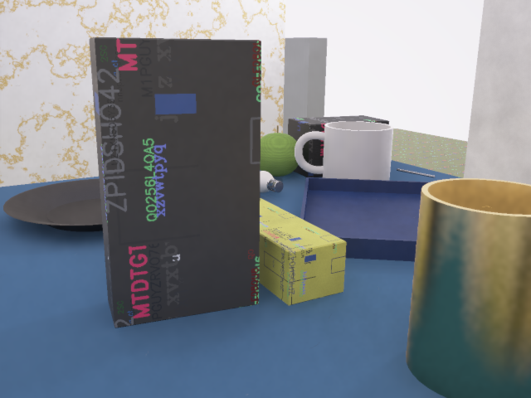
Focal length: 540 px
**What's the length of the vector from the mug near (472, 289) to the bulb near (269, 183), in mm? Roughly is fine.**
roughly 390 millimeters

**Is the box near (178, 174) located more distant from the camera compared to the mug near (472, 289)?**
yes

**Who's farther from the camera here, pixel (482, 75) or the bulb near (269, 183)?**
pixel (482, 75)

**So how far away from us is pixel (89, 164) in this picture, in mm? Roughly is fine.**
roughly 932 millimeters

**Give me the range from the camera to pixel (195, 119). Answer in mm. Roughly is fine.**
roughly 318 millimeters

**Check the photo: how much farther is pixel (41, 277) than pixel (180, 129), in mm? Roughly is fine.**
roughly 89 millimeters

